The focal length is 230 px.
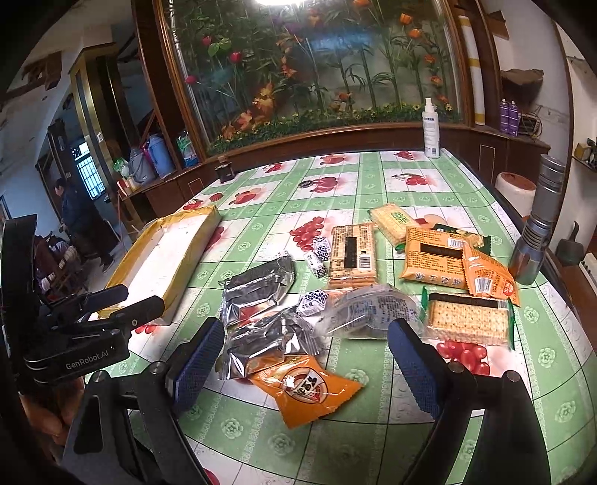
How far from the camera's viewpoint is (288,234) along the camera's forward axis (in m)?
0.372

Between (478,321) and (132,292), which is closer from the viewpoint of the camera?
(478,321)

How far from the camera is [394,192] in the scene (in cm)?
40.9

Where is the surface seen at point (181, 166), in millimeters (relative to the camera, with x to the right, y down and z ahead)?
(-952, -695, 1495)

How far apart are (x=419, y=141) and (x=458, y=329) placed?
1.298m

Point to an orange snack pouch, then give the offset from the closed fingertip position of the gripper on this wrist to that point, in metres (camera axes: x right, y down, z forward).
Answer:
(309,388), offset (0.003, 0.070, 0.035)

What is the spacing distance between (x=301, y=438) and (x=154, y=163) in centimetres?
199.5

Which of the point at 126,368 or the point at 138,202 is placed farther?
the point at 138,202

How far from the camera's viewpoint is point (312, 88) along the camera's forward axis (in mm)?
1101

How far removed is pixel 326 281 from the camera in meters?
0.273

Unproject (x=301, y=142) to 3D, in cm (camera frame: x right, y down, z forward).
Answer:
(-1.8, -68.5, 126.0)

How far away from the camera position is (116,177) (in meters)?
1.527

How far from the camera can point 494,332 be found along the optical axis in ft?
0.477

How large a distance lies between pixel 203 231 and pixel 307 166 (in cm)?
38.1

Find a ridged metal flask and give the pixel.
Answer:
[533, 223]

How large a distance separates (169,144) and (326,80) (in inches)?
47.75

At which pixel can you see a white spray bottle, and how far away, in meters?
[430,128], 0.478 meters

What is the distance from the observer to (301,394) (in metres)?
0.163

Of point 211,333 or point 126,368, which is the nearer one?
point 211,333

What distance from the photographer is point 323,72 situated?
1.022 m
